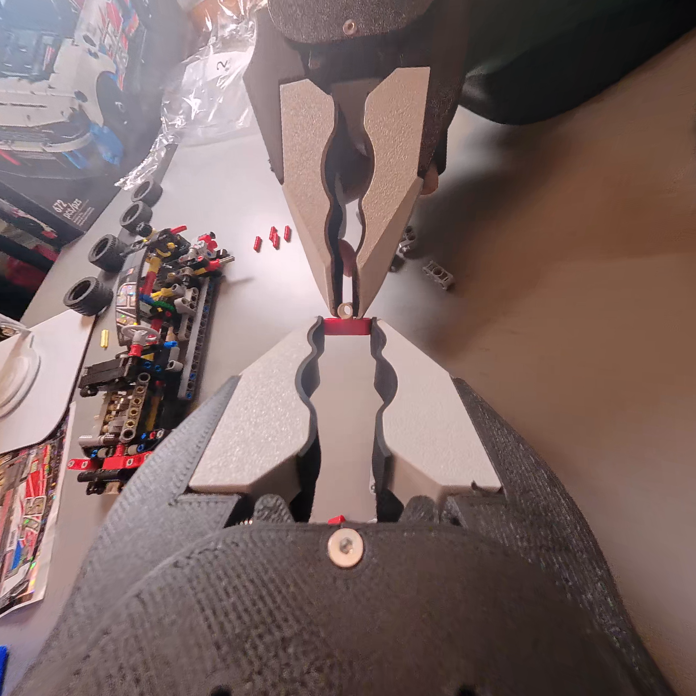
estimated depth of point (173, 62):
474 millimetres
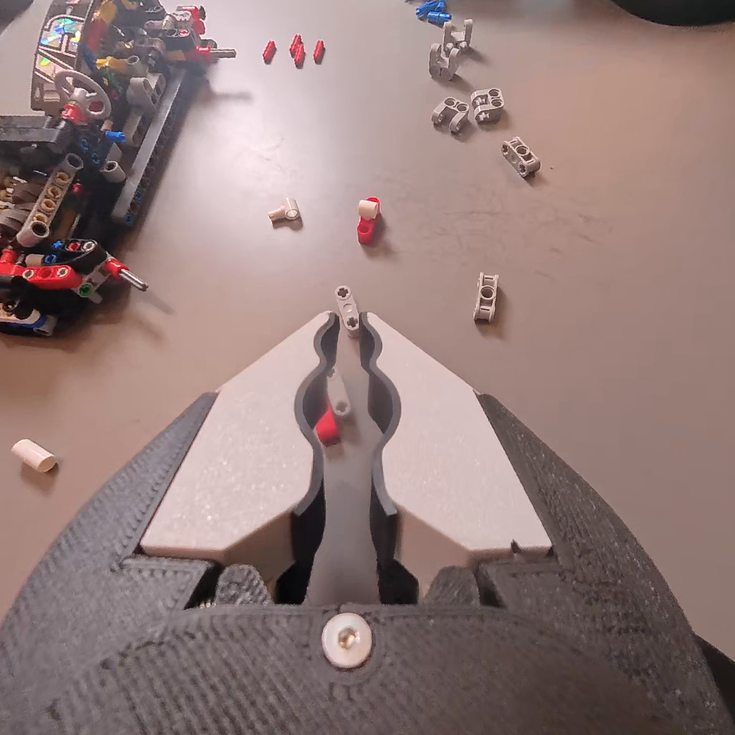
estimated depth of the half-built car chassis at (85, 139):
189 millimetres
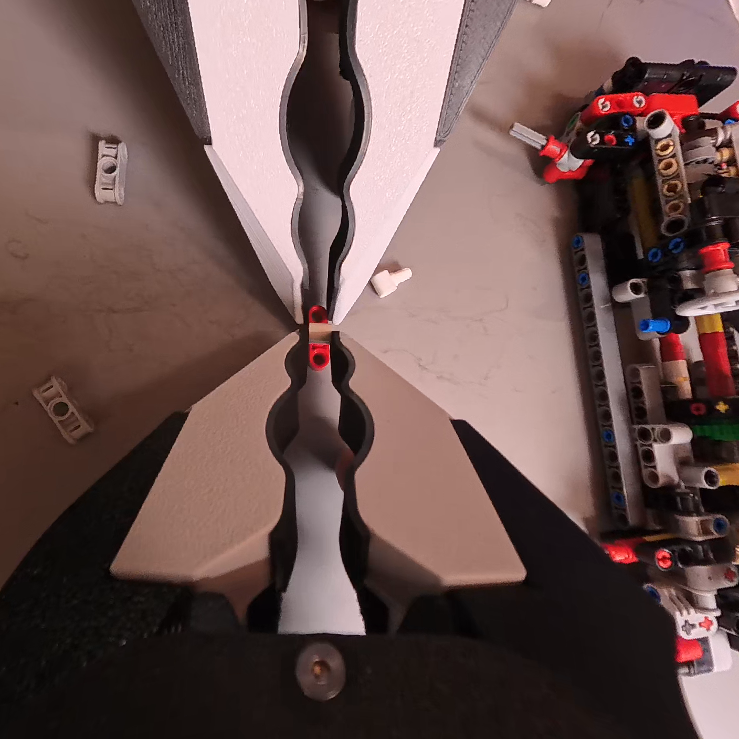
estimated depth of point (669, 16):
231 millimetres
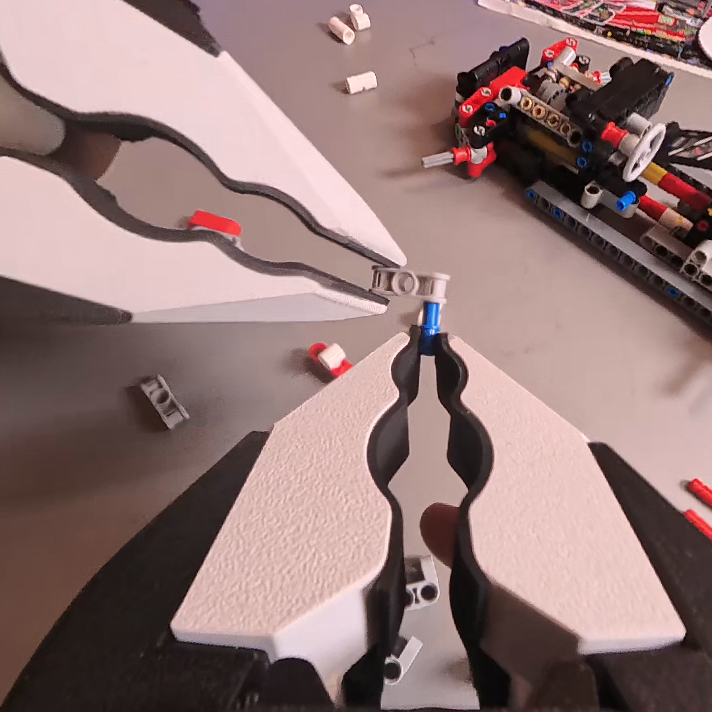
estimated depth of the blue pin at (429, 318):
144 millimetres
